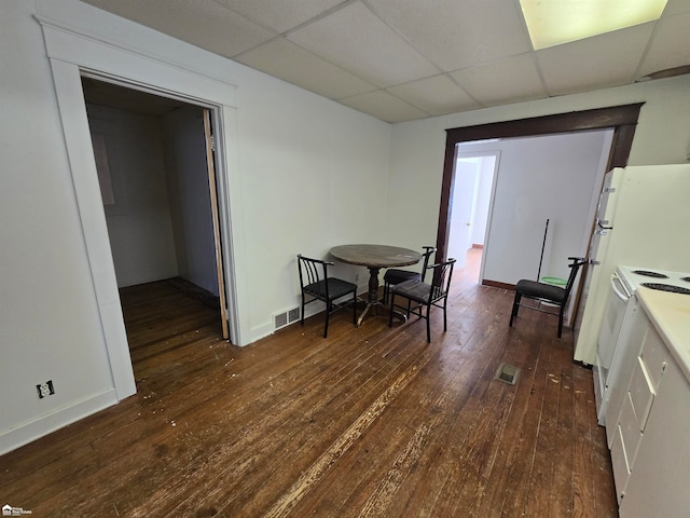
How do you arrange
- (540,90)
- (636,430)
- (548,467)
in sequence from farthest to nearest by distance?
(540,90)
(548,467)
(636,430)

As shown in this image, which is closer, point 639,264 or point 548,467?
point 548,467

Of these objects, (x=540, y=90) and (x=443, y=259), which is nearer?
(x=540, y=90)

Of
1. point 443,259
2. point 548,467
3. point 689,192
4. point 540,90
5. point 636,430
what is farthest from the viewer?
point 443,259

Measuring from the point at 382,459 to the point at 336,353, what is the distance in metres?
1.06

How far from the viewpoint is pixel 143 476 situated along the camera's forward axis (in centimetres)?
142

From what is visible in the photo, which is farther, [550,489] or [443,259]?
[443,259]

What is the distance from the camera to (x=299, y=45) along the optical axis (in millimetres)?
1906

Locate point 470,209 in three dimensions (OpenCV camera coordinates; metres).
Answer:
(2.67, -1.04, 5.94)

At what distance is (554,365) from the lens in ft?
7.95

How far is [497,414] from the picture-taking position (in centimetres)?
187

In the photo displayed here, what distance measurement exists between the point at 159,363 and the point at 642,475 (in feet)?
9.79

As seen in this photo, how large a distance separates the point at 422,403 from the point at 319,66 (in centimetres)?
265

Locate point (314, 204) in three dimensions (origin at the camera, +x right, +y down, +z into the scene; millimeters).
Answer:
(-336, -595, 3057)

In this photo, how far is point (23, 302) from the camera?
149 cm

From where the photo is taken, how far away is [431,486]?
1.41 m

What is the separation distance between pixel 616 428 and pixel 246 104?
10.6 feet

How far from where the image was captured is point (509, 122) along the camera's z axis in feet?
9.88

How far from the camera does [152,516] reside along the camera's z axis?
125 cm

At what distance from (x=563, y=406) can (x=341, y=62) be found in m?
2.96

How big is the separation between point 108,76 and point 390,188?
10.5 ft

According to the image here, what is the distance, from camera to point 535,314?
344cm

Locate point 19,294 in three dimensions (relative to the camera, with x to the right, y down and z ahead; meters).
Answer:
(-1.71, 0.18, 1.47)
